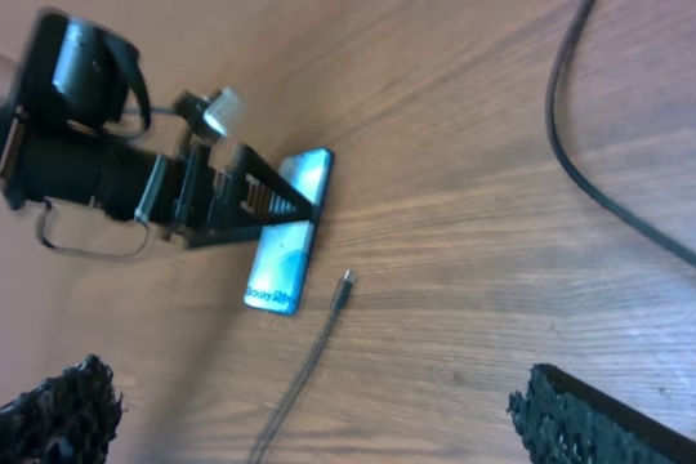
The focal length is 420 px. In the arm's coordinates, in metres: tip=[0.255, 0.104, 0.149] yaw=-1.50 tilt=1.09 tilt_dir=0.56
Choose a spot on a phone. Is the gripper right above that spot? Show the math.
Phone: at (285, 242)
Where the gripper would land: (552, 414)
Gap right in the picture ≈ -0.195 m
Gap up in the picture ≈ 0.150 m
Picture right, in the arm's axes = (cos(yaw), sin(yaw)) = (cos(-1.50), sin(-1.50)) = (0.071, -0.997)
Picture up, in the arm's axes = (-sin(yaw), cos(yaw)) = (0.997, 0.071)
Move = gap right × picture right + gap up × picture up = -0.195 × (0.071, -0.997) + 0.150 × (0.997, 0.071) = (0.136, 0.205) m
Goal = tip + move = (0.255, 0.104) + (0.136, 0.205) = (0.391, 0.309) m
Distance to move = √(0.136² + 0.205²) = 0.246 m
Lined up (within 0.02 m)? 0.246 ≥ 0.02, so no
